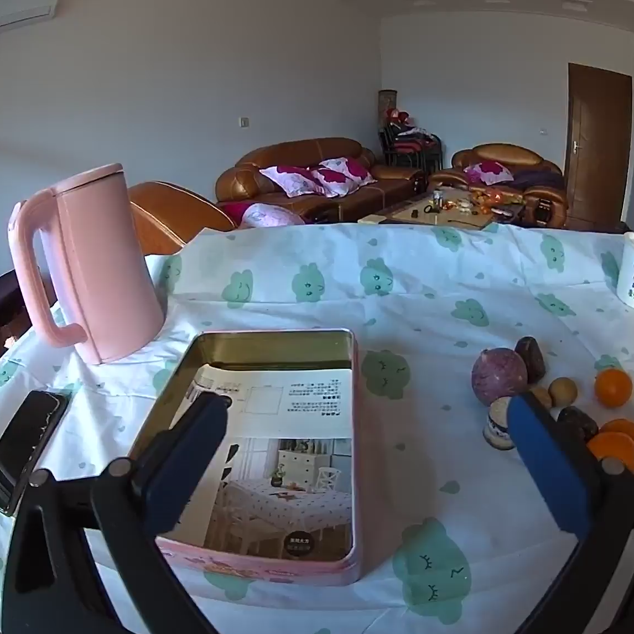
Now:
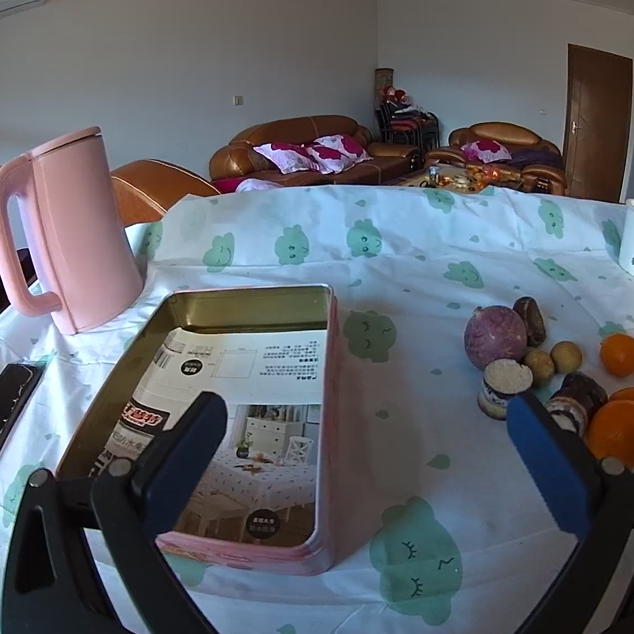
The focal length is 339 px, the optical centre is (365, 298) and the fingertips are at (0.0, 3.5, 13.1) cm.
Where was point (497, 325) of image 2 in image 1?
[501, 367]
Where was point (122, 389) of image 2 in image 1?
[158, 423]
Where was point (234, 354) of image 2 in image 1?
[261, 391]
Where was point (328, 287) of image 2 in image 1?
[350, 331]
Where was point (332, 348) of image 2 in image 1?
[356, 389]
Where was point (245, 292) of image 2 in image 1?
[271, 334]
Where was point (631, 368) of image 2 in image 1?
[622, 400]
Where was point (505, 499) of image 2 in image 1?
[507, 517]
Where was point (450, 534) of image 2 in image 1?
[460, 548]
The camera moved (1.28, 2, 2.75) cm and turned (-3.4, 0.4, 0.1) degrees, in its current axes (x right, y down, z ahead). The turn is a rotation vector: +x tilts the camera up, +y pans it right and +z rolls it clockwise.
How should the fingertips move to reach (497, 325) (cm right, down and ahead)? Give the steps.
Same point in image 1: (501, 367)
Lens distortion: too large to triangulate
Depth by eye ≈ 22.0 cm
Right of the camera ≈ 9.1 cm
Down from the camera ≈ 1.9 cm
From the fingertips = (right, down, depth) - fingertips = (9.1, 1.9, 22.0) - (0.0, 3.5, 13.1) = (9.1, -1.6, 8.9) cm
Is that point where the fingertips would close? no
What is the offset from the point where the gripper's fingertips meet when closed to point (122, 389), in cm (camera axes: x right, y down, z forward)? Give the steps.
Same point in image 1: (158, 423)
Lens distortion: too large to triangulate
Depth by eye ≈ 18.5 cm
Right of the camera ≈ -16.9 cm
Down from the camera ≈ 6.3 cm
From the fingertips = (right, down, depth) - fingertips = (-16.9, 6.3, 18.5) - (0.0, 3.5, 13.1) = (-16.9, 2.8, 5.4) cm
Is that point where the fingertips would close? no
